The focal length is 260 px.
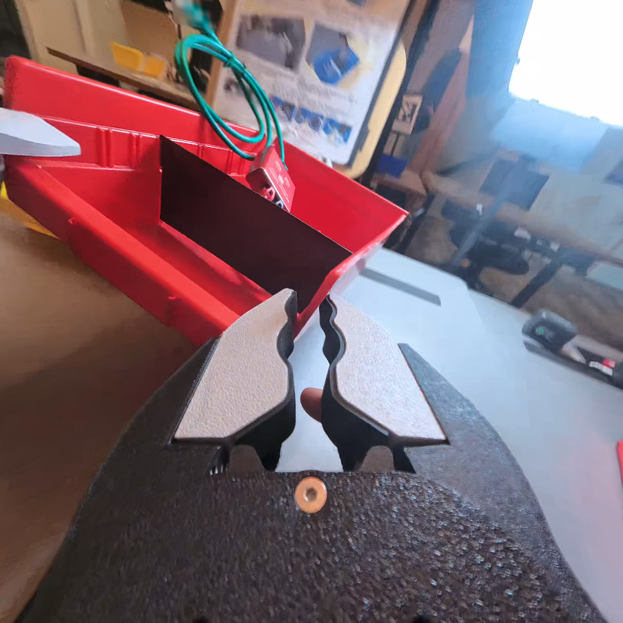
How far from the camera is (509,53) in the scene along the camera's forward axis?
43.6 centimetres

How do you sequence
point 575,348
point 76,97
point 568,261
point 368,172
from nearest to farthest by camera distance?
point 76,97
point 575,348
point 368,172
point 568,261

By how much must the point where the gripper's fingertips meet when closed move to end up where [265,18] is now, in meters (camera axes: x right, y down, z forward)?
(-0.081, -0.509, 0.317)

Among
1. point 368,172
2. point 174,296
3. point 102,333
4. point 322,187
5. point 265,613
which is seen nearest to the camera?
point 265,613

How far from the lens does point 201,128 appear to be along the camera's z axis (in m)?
0.252

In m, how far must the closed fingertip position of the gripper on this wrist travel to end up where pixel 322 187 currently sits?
0.268

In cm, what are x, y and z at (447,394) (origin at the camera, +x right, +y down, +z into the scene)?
(3.9, 2.4, 7.4)

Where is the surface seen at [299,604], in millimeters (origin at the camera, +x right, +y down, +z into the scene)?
(-2, 42, 38)

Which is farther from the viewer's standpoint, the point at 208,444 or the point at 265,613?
the point at 208,444

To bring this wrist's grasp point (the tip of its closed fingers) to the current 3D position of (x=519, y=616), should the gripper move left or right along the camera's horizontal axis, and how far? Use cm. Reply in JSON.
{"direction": "right", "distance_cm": 3.0}

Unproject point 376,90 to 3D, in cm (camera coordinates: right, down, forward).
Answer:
(11.6, -39.3, 46.4)

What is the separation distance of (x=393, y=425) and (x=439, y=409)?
0.015 metres

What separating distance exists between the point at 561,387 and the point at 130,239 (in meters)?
0.667

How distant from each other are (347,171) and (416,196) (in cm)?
125.4

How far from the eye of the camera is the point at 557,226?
1.902 meters

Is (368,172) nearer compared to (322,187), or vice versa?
(322,187)

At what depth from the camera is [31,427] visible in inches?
7.98

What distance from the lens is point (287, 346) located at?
0.333 ft

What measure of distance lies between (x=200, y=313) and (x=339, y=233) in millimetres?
278

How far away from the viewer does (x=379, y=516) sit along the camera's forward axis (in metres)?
0.047

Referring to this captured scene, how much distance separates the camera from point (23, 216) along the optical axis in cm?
34.5

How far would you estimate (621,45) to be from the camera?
0.353 m

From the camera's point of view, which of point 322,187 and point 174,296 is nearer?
point 174,296

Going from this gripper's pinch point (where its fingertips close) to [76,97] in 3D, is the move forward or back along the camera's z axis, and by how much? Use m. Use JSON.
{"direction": "forward", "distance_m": 0.021}

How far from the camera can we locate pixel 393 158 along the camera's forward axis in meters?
1.600

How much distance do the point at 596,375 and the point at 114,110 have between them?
0.870 meters

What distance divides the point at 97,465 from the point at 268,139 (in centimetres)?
36.4
